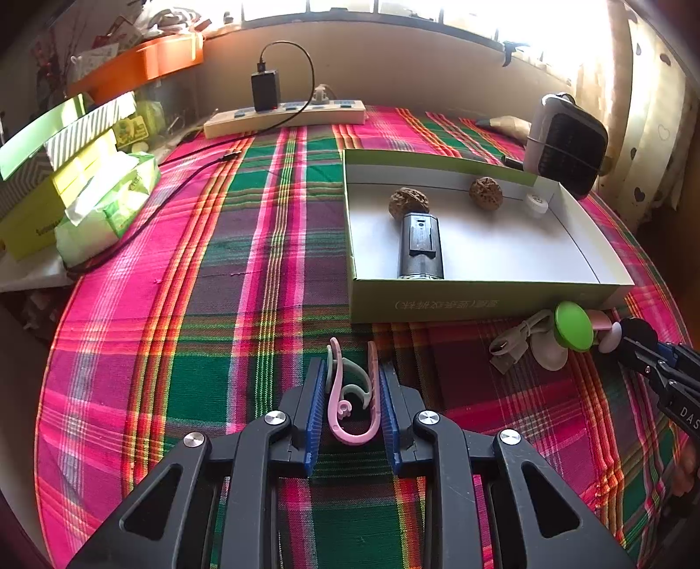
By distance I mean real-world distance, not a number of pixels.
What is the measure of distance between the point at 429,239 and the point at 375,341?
2.68 inches

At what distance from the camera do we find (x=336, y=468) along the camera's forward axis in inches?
4.02

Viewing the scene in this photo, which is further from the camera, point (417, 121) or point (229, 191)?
point (417, 121)

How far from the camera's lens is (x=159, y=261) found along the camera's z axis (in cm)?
17.0

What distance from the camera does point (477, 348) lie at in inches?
5.46

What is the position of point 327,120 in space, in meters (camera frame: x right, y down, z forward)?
(-0.033, -0.264, 0.339)

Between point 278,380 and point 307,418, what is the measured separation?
0.054 metres

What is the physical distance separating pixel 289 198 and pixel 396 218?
9.3 centimetres

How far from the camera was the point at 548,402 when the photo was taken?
117 millimetres

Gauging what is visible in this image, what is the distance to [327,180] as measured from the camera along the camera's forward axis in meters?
0.231

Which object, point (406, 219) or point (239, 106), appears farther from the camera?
point (239, 106)

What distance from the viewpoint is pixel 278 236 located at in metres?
0.185

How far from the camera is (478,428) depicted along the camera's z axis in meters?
0.112

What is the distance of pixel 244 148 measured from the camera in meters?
0.292

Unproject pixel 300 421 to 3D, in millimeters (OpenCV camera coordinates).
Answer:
(-15, 37, 75)

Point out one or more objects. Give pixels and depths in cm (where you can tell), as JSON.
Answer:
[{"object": "hooks", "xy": [350, 394]}, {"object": "box", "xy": [481, 300], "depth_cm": 13.0}]

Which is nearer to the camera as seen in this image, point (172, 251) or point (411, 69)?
point (172, 251)

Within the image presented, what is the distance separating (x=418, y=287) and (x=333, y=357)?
4.9cm
